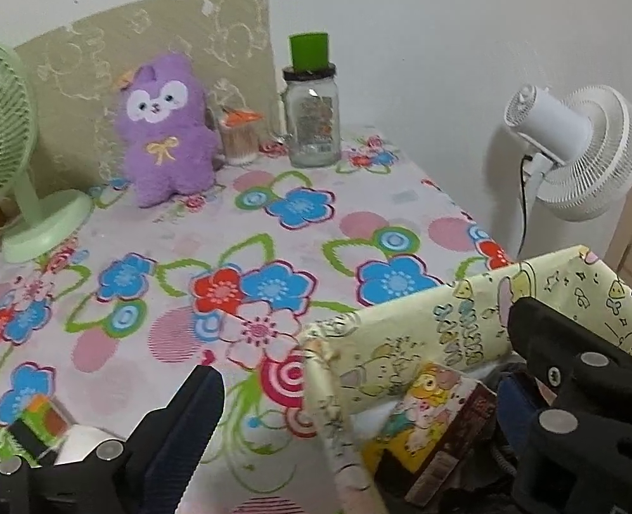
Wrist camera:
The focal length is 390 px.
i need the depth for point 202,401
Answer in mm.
104
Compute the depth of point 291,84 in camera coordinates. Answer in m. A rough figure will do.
0.48
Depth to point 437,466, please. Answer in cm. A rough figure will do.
16
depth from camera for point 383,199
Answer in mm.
462
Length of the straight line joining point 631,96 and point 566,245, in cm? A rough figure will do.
53
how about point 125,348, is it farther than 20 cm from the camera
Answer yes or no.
yes
